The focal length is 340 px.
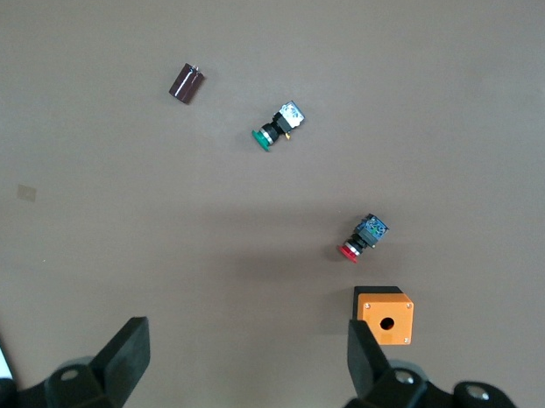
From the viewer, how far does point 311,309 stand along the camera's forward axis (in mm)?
581

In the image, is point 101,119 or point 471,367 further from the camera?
point 471,367

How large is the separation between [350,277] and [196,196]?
289 millimetres

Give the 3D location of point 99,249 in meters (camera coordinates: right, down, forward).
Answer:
(-0.290, 0.075, 0.566)

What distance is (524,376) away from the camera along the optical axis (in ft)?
1.96

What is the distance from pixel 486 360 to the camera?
592 millimetres

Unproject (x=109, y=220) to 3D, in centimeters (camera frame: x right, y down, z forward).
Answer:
(-27.0, 2.7, 55.8)

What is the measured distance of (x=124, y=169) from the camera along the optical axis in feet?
1.78

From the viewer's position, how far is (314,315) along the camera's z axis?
0.58m

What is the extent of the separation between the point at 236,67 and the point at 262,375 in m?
0.52

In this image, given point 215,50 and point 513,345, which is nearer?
point 215,50

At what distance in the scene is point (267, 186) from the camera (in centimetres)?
54.7

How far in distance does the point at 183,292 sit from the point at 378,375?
0.51 meters

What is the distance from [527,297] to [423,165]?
0.30m

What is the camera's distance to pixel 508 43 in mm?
508

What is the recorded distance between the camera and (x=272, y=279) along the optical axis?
1.878ft

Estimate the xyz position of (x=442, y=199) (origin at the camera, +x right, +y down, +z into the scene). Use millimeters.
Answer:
(275, -8, 548)

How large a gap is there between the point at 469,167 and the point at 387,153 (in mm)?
135

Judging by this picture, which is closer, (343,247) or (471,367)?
(343,247)

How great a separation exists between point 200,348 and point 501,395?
570 millimetres

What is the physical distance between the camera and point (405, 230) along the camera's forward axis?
557 millimetres
